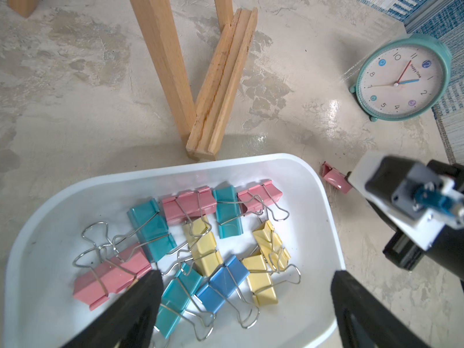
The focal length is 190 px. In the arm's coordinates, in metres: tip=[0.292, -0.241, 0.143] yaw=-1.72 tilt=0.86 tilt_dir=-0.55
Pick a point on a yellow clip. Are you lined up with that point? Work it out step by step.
Yellow clip: pixel (267, 238)
Going straight down, the gripper lands at: (204, 258)
Gap right in the picture ≈ 0.069 m
Gap up in the picture ≈ 0.015 m
Picture right, in the arm's axes = (cos(yaw), sin(yaw)) = (cos(-1.72), sin(-1.72)) = (-0.149, -0.989)
Picture up, in the arm's axes = (-sin(yaw), cos(yaw)) = (0.989, -0.149)
Move = gap right · picture right + gap up · picture up = 0.069 · (-0.149, -0.989) + 0.015 · (0.989, -0.149) = (0.005, -0.070) m
New position = tip + move = (0.292, -0.241) + (0.005, -0.070) = (0.297, -0.311) m
Distance to move = √(0.005² + (-0.070)²) = 0.070 m
Lined up (within 0.02 m)? 0.070 ≥ 0.02, so no
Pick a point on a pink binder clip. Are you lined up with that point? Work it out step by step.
Pink binder clip: pixel (193, 204)
Going straight down, the gripper lands at: (204, 258)
Gap right in the picture ≈ -0.014 m
Gap up in the picture ≈ 0.046 m
Picture right, in the arm's axes = (cos(yaw), sin(yaw)) = (cos(-1.72), sin(-1.72)) = (-0.149, -0.989)
Picture up, in the arm's axes = (-sin(yaw), cos(yaw)) = (0.989, -0.149)
Move = gap right · picture right + gap up · picture up = -0.014 · (-0.149, -0.989) + 0.046 · (0.989, -0.149) = (0.048, 0.007) m
New position = tip + move = (0.292, -0.241) + (0.048, 0.007) = (0.340, -0.234) m
Distance to move = √(0.048² + 0.007²) = 0.049 m
Lined up (within 0.02 m)? 0.049 ≥ 0.02, so no
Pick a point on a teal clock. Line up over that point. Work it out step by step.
Teal clock: pixel (404, 75)
Going straight down, the gripper lands at: (204, 258)
Gap right in the picture ≈ 0.284 m
Gap up in the picture ≈ 0.245 m
Picture right, in the arm's axes = (cos(yaw), sin(yaw)) = (cos(-1.72), sin(-1.72)) = (-0.149, -0.989)
Picture up, in the arm's axes = (-sin(yaw), cos(yaw)) = (0.989, -0.149)
Move = gap right · picture right + gap up · picture up = 0.284 · (-0.149, -0.989) + 0.245 · (0.989, -0.149) = (0.200, -0.317) m
New position = tip + move = (0.292, -0.241) + (0.200, -0.317) = (0.492, -0.558) m
Distance to move = √(0.200² + (-0.317)²) = 0.375 m
Lined up already (within 0.02 m)? 0.375 ≥ 0.02, so no
